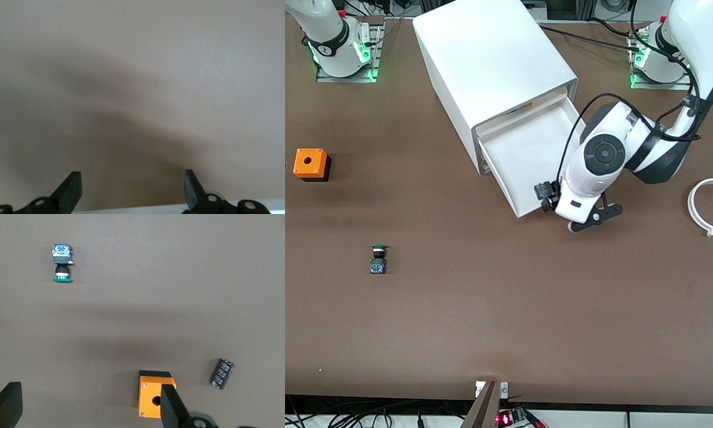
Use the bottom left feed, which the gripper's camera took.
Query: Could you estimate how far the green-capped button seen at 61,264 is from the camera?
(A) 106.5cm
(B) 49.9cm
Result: B
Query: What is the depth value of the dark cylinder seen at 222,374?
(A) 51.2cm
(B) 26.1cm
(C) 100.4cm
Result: A
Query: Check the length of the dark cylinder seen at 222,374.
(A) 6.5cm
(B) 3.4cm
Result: A
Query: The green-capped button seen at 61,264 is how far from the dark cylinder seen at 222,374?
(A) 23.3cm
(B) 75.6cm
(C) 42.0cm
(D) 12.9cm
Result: C
